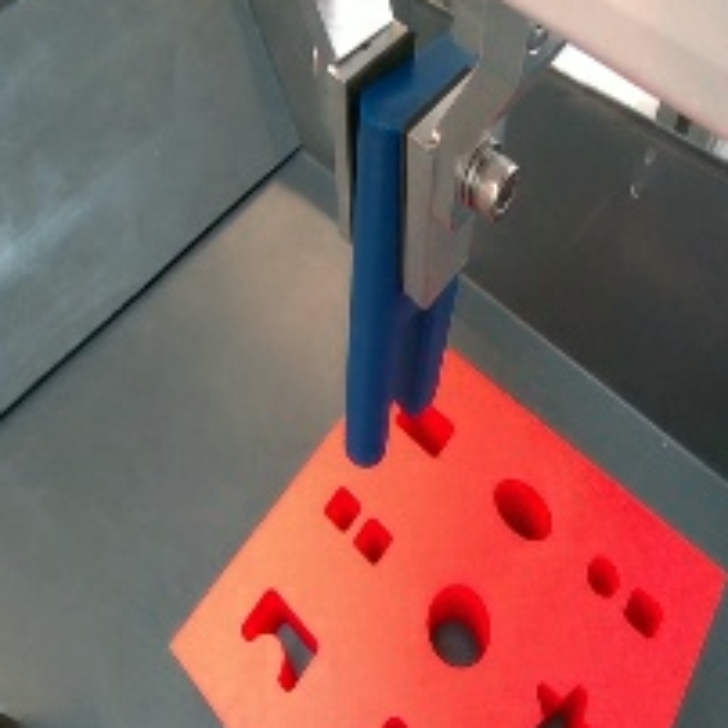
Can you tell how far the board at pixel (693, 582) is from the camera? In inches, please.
12.7 in.
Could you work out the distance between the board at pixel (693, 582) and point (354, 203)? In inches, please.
Somewhere around 11.6 in.
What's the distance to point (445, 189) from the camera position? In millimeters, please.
Looks like 116 mm.
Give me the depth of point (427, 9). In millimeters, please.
Somewhere near 415 mm.
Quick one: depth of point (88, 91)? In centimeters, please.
The camera is 45.5 cm from point (88, 91).
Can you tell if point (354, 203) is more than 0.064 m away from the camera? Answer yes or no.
yes
